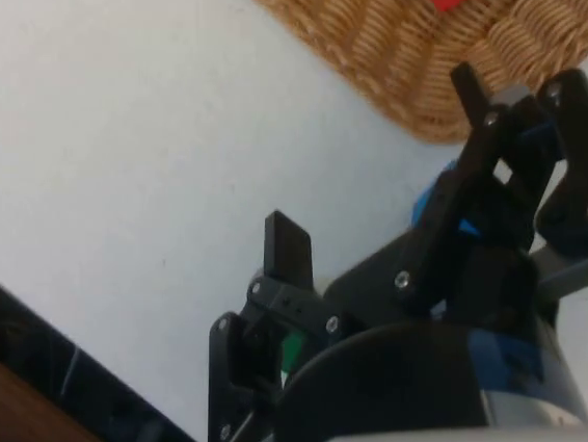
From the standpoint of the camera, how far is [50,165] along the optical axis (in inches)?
20.20

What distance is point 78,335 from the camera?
64.5cm

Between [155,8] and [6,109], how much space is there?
0.16m

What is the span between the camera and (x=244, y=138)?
455 millimetres

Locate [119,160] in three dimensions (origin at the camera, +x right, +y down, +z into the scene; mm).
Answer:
(-135, -47, 493)

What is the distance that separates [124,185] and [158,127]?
0.225ft

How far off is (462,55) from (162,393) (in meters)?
0.48

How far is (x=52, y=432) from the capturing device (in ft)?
2.75

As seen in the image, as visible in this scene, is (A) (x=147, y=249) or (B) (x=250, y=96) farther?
(A) (x=147, y=249)

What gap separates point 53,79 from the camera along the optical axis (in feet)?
1.52

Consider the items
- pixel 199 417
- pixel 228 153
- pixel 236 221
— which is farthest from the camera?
pixel 199 417

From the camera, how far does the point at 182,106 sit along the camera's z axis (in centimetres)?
45.1

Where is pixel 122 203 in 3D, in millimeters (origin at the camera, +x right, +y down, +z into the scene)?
(-141, -14, 520)

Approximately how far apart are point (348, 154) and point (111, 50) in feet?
0.58

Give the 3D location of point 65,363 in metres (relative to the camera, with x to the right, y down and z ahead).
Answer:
(-0.281, 0.176, 0.777)

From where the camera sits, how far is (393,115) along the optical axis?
35.1 cm

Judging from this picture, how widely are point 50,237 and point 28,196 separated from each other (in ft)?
0.15

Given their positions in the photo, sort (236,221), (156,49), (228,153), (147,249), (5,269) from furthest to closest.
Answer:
1. (5,269)
2. (147,249)
3. (236,221)
4. (228,153)
5. (156,49)

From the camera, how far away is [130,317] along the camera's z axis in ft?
2.00

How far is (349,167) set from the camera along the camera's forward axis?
44.9 cm

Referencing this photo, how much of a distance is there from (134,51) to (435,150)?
214mm

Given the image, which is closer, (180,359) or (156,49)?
(156,49)
